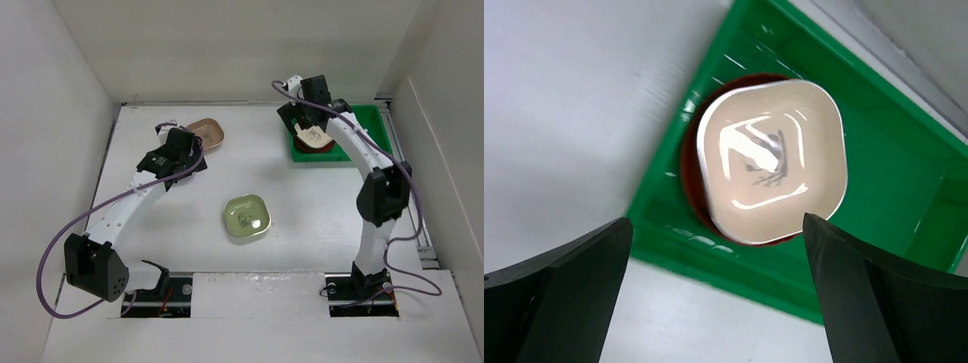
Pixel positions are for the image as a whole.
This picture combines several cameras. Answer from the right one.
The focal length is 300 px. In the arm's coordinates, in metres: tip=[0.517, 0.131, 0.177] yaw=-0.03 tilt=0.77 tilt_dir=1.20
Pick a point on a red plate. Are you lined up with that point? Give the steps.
Red plate: at (689, 155)
Where the gripper would land if lowered vertically: (674, 181)
Gap right in the picture: about 0.009 m
Gap up in the picture: about 0.026 m
Picture right, in the arm's axes = (cos(yaw), sin(yaw)) = (cos(-0.03), sin(-0.03)) = (1.000, -0.030)
Picture up, in the arm's axes = (-sin(yaw), cos(yaw)) = (0.030, 1.000)
Move = gap right * picture right + gap up * picture up = 0.009 * (1.000, -0.030) + 0.026 * (0.030, 1.000) = (0.010, 0.026) m
Goal = tip + move = (0.517, 0.131) + (0.010, 0.026) = (0.527, 0.157) m
Length of the move = sqrt(0.010^2 + 0.026^2) = 0.028 m
Lined up (within 0.02 m)? 0.028 >= 0.02, so no
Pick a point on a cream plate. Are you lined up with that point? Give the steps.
Cream plate: at (771, 162)
Where the gripper would land if lowered vertically: (674, 181)
Gap right in the picture: about 0.092 m
Gap up in the picture: about 0.017 m
Picture right, in the arm's axes = (cos(yaw), sin(yaw)) = (cos(-0.03), sin(-0.03)) = (1.000, -0.030)
Picture up, in the arm's axes = (-sin(yaw), cos(yaw)) = (0.030, 1.000)
Move = gap right * picture right + gap up * picture up = 0.092 * (1.000, -0.030) + 0.017 * (0.030, 1.000) = (0.093, 0.014) m
Goal = tip + move = (0.517, 0.131) + (0.093, 0.014) = (0.610, 0.145) m
Length of the move = sqrt(0.093^2 + 0.014^2) = 0.094 m
Lined up (within 0.02 m)? 0.094 >= 0.02, so no
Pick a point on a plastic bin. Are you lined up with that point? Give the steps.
Plastic bin: at (892, 197)
Where the gripper would land if lowered vertically: (674, 181)
Gap right in the picture: about 0.269 m
Gap up in the picture: about -0.035 m
Picture right, in the arm's axes = (cos(yaw), sin(yaw)) = (cos(-0.03), sin(-0.03)) = (1.000, -0.030)
Picture up, in the arm's axes = (-sin(yaw), cos(yaw)) = (0.030, 1.000)
Move = gap right * picture right + gap up * picture up = 0.269 * (1.000, -0.030) + (-0.035) * (0.030, 1.000) = (0.268, -0.043) m
Goal = tip + move = (0.517, 0.131) + (0.268, -0.043) = (0.785, 0.088) m
Length of the move = sqrt(0.268^2 + (-0.043)^2) = 0.271 m
Lined up (within 0.02 m)? 0.271 >= 0.02, so no
